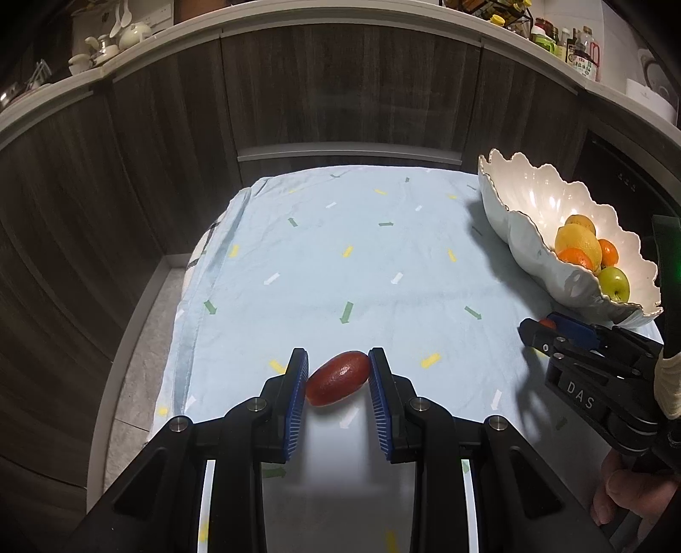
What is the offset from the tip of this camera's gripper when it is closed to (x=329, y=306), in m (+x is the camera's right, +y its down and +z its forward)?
(-0.005, -0.023, 0.049)

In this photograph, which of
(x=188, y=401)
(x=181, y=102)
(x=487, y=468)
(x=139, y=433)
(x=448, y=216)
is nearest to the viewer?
(x=487, y=468)

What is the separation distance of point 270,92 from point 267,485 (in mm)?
659

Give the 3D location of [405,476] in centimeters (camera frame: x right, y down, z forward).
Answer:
(3.6, 9.8, 10.9)

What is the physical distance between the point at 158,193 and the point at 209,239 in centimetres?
62.1

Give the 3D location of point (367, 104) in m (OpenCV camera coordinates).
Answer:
(0.069, -0.422, 0.486)

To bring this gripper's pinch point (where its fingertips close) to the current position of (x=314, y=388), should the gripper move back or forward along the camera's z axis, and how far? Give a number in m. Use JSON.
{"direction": "back", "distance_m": 0.025}

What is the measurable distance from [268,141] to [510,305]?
611 millimetres

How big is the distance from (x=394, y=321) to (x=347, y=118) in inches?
21.33

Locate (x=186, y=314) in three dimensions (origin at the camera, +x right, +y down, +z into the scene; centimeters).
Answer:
(-10.8, 1.8, 16.4)

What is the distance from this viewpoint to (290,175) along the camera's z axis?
312 mm

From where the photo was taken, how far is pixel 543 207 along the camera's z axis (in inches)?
10.97

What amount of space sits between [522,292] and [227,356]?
0.24 m

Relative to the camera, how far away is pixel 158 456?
0.05 m

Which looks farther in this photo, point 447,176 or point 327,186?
point 447,176

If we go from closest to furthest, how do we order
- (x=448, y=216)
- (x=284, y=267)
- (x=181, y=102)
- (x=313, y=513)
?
(x=313, y=513)
(x=284, y=267)
(x=448, y=216)
(x=181, y=102)

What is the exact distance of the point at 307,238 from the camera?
0.748 feet

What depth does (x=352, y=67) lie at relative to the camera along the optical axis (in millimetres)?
415

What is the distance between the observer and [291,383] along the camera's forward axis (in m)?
0.09

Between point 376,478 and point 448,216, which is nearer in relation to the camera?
point 376,478

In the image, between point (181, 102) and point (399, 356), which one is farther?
point (181, 102)

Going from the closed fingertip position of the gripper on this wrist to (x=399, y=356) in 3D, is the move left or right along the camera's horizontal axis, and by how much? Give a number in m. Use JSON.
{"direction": "right", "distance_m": 0.039}

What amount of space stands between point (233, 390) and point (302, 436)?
4.9cm

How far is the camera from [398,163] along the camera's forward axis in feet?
1.96

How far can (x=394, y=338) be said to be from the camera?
0.17 m

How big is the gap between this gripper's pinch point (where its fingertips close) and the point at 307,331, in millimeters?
41

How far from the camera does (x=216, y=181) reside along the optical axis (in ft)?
2.04
